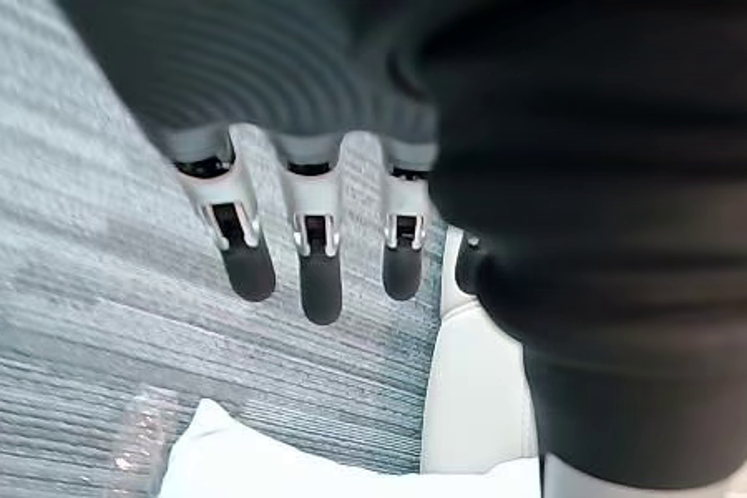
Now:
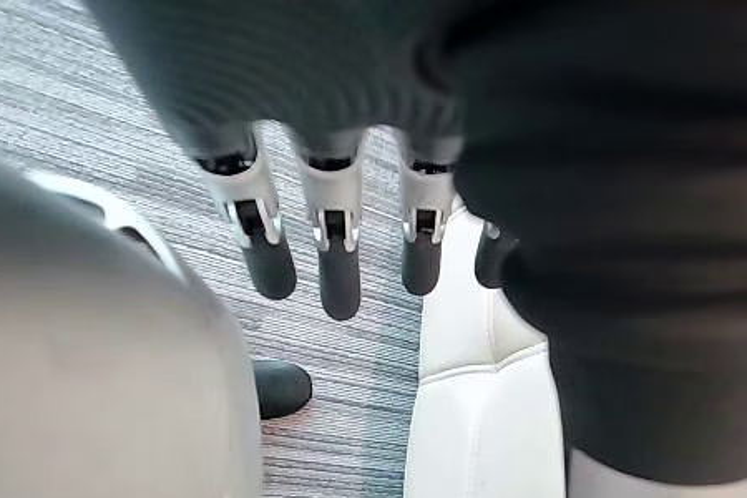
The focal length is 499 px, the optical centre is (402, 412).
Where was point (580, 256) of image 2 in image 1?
on the gripper
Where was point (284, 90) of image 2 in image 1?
on the gripper
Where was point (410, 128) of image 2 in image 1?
on the gripper
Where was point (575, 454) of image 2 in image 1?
on the gripper
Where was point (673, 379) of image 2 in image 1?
on the gripper
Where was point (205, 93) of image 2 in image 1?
on the gripper
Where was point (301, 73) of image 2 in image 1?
on the gripper
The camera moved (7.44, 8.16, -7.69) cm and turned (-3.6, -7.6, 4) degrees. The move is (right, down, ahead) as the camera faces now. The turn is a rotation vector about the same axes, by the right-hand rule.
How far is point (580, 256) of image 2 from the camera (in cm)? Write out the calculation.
Same point in image 1: it moves with the camera, so can't triangulate
Depth by eye: about 5.4 cm
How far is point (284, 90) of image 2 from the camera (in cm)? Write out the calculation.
Same point in image 1: it moves with the camera, so can't triangulate
Depth by eye: about 6.7 cm
